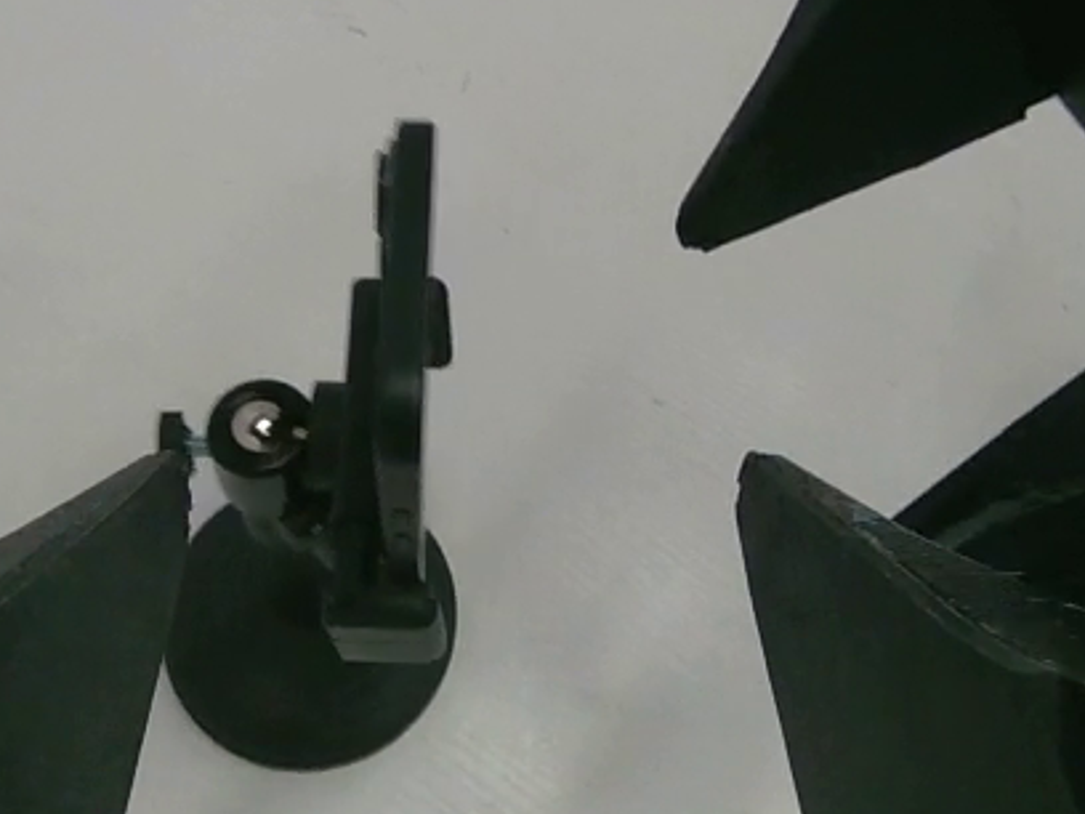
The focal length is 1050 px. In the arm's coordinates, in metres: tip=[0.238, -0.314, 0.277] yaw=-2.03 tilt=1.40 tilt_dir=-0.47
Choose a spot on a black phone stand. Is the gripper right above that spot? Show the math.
Black phone stand: pixel (357, 607)
Going straight down, the gripper lands at: (431, 761)
Offset right in the image ≈ -0.019 m
Offset up in the image ≈ 0.005 m
Image right, in the arm's axes = (cos(yaw), sin(yaw)) = (cos(-2.03), sin(-2.03)) = (-0.443, -0.896)
Image up, in the arm's axes = (-sin(yaw), cos(yaw)) = (0.896, -0.443)
Move = offset right × image right + offset up × image up = -0.019 × (-0.443, -0.896) + 0.005 × (0.896, -0.443) = (0.013, 0.015) m
New position = tip + move = (0.238, -0.314) + (0.013, 0.015) = (0.251, -0.299) m
Length of the move = √(0.013² + 0.015²) = 0.01985 m
Lined up (within 0.02 m)? 0.01985 < 0.02, so yes
